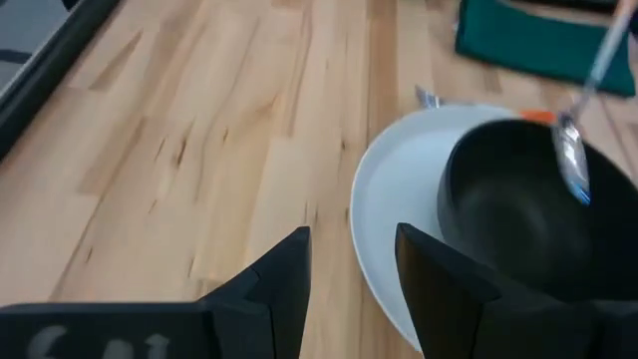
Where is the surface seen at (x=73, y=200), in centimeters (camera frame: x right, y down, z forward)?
(-21.2, 1.5, 27.2)

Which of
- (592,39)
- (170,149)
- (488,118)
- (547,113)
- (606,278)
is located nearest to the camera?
(606,278)

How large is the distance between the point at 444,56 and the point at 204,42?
30.0 centimetres

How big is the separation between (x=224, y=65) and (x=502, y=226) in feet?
1.090

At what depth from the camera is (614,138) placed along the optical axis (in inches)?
14.68

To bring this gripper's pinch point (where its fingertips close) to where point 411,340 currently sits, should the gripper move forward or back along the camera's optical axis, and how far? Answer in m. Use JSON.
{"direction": "forward", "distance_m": 0.111}

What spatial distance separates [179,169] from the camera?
0.298 meters

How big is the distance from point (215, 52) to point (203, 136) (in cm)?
12.4

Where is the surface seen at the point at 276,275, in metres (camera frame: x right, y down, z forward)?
(-0.010, 0.020, 0.070)

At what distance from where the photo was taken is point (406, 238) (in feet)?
0.309

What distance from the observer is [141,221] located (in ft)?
0.884

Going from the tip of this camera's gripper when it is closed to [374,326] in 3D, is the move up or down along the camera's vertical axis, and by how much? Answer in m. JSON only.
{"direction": "down", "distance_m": 0.091}

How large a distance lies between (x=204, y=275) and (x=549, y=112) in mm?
418

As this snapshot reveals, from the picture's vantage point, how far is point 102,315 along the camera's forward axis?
0.118ft

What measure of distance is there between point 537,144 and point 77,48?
47.3 centimetres

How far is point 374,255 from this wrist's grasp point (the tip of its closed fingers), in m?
0.168

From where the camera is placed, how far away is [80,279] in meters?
0.242

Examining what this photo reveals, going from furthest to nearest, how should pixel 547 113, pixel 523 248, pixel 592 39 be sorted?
pixel 592 39
pixel 547 113
pixel 523 248

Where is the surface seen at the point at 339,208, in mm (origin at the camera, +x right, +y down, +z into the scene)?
(15, 23, 293)

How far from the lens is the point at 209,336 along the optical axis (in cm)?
3.7

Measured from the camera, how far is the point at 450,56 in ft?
1.363

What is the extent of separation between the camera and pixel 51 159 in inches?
11.39

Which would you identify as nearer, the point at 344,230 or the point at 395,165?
the point at 344,230

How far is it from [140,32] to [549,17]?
0.566 metres

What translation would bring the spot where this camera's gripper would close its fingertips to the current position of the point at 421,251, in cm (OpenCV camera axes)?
(1.5, -0.1, -2.6)

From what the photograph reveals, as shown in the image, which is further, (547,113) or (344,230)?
(547,113)
